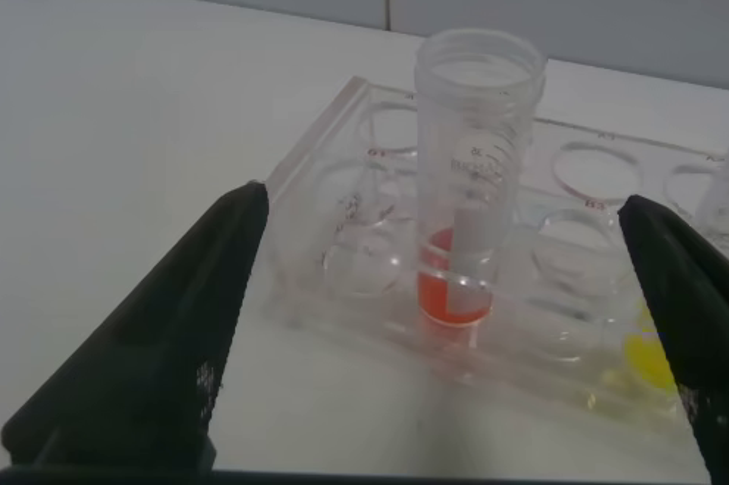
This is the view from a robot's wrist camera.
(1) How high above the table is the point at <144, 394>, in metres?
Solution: 0.109
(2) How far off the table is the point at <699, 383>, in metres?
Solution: 0.090
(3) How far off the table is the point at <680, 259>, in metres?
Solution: 0.100
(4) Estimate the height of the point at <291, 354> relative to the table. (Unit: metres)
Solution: 0.000
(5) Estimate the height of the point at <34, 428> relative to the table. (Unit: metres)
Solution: 0.111
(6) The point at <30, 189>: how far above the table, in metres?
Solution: 0.000
